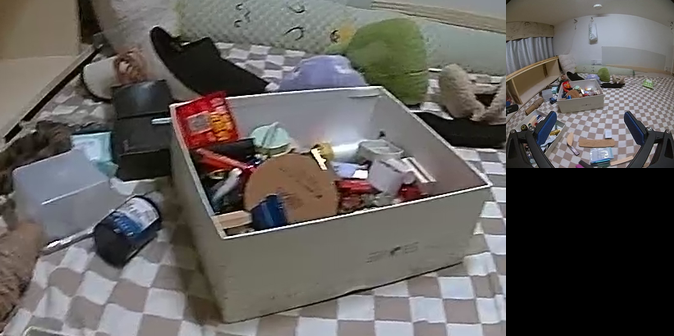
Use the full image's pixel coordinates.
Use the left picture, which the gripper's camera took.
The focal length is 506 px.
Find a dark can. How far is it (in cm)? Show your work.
Position in the image: (127, 228)
Edge pixels: (99, 256), (155, 203)
Span in the image = √((155 − 99)² + (256 − 203)²) = 77 px
Physical span ≈ 8.5 cm
Depth = focal length × physical span ÷ span in the image = 506 × 8.5 ÷ 77 = 55.9 cm
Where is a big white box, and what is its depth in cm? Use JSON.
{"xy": [349, 245], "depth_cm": 49.0}
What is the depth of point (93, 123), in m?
0.68
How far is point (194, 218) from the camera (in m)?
0.54
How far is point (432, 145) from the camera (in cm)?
61.9
